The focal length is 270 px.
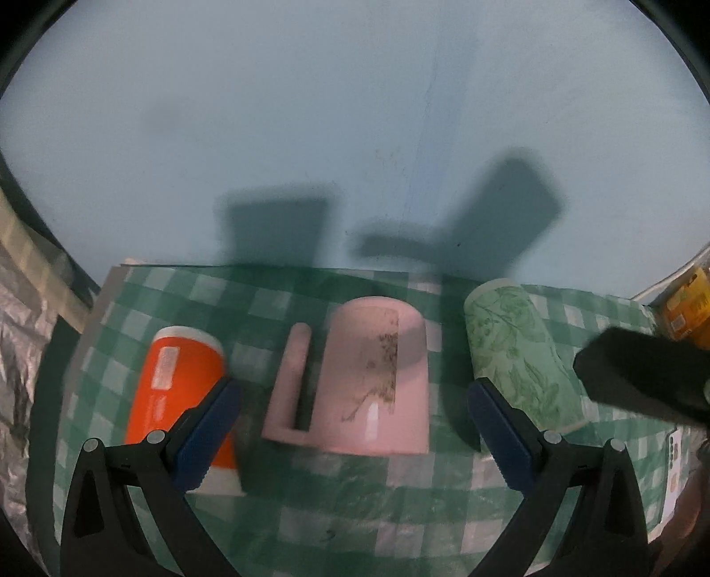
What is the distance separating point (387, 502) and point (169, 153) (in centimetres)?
30.8

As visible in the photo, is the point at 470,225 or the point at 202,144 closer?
the point at 202,144

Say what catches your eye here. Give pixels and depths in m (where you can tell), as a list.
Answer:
- orange paper cup (178, 382): 0.133 m
- pale blue wall (311, 111): 0.137 m
- green-and-white checked tablecloth (355, 497): 0.158 m
- green leaf-printed paper cup (515, 351): 0.157 m
- yellow package (686, 306)
- pink mug (377, 377): 0.140 m

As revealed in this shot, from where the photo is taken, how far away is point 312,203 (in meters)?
0.201

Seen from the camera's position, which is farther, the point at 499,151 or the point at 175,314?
the point at 175,314

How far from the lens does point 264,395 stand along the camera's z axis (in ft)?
0.641

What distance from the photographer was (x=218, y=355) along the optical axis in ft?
0.574

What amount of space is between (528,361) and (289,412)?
0.166 metres

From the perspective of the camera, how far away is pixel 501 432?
73mm

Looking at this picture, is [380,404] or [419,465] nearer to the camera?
[380,404]

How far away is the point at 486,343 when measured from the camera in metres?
0.179

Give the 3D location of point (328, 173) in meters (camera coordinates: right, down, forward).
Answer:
(-0.018, -0.089, 0.178)

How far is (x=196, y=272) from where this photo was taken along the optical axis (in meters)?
0.252

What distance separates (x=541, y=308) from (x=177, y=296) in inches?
15.43

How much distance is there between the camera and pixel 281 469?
0.165 m

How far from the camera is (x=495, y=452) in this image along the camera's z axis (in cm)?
7.4

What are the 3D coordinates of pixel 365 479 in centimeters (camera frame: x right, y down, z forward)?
(0.9, 12.9, 16.6)

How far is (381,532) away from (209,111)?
1.032ft
